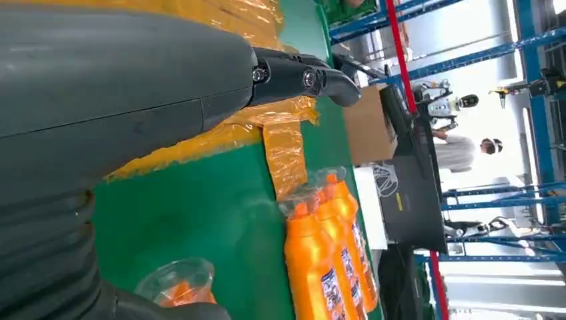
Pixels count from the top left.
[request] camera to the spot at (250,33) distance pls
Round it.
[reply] 47 cm.
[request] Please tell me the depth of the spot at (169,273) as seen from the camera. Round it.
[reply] 25 cm.
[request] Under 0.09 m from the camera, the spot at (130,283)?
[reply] No.
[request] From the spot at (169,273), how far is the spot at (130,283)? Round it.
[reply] 3 cm.
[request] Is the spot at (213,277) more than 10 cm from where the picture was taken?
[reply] Yes.
